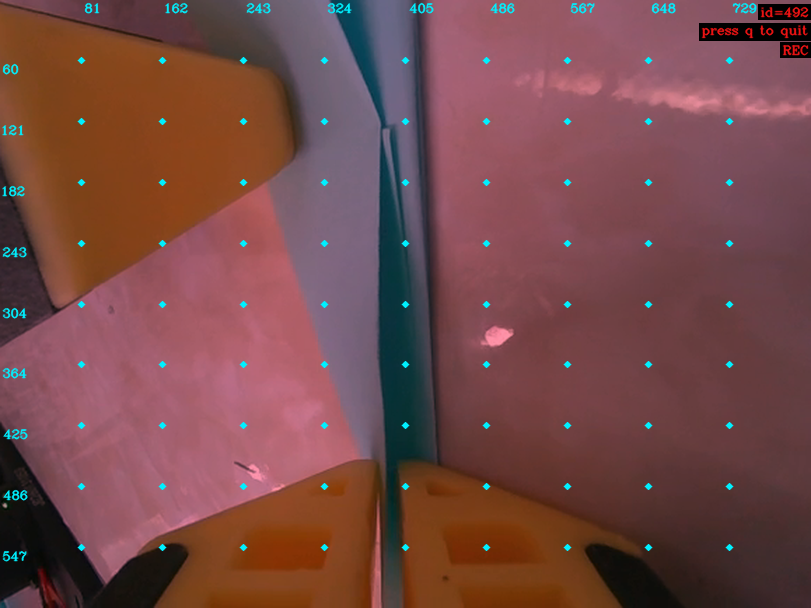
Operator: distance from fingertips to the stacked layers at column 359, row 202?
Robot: approx. 48 mm
